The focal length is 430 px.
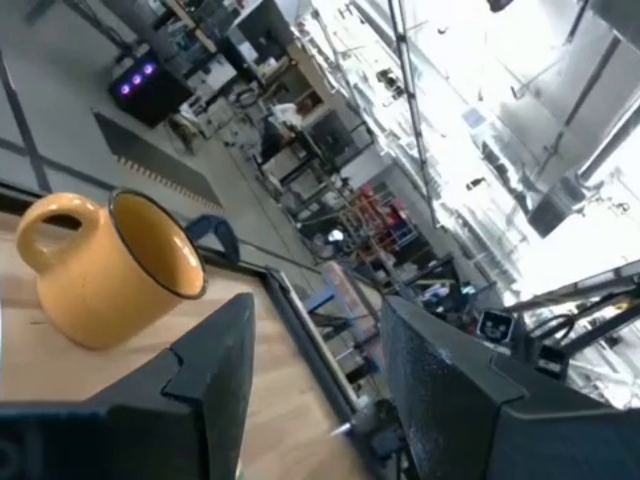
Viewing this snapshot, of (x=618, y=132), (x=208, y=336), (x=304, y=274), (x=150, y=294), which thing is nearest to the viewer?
(x=208, y=336)

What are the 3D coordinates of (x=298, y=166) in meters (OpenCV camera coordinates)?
(-0.251, -0.812, 4.761)

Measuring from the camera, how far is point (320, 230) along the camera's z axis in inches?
189.20

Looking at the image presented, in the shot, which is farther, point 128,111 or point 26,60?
point 128,111

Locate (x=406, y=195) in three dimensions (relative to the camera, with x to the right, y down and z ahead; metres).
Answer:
(0.904, -0.474, 4.699)

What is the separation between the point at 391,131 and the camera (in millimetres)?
4630

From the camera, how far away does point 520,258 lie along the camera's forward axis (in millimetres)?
4463

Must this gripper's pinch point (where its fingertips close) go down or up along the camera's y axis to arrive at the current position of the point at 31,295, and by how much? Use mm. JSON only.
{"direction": "down", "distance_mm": 23}

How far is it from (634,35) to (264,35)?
287.6 centimetres

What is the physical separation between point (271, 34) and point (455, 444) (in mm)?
4395

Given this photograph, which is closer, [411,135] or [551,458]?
[551,458]

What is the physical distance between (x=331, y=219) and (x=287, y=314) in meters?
3.977

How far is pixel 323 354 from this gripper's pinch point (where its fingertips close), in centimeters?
76.6

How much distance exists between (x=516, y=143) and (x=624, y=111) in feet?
4.251

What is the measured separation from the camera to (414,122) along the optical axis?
450.9cm

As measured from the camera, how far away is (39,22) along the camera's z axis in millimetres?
2889

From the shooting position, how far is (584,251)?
3.914 m

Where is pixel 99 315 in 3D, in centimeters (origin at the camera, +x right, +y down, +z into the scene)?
(-16.8, 5.8, 31.5)

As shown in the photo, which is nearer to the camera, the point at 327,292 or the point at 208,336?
the point at 208,336

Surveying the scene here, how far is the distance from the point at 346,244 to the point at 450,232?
3.562ft

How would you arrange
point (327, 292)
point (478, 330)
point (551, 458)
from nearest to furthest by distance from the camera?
point (551, 458)
point (478, 330)
point (327, 292)

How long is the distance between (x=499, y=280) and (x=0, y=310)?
4700 millimetres

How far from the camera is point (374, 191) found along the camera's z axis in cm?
473.4

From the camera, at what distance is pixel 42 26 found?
9.453 ft

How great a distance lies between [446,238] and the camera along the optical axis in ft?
15.216

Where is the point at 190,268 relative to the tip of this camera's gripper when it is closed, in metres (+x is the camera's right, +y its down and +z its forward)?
(-0.120, 0.006, 0.275)

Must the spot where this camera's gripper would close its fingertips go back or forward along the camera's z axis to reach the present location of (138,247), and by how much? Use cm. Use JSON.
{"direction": "forward", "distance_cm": 26.5}
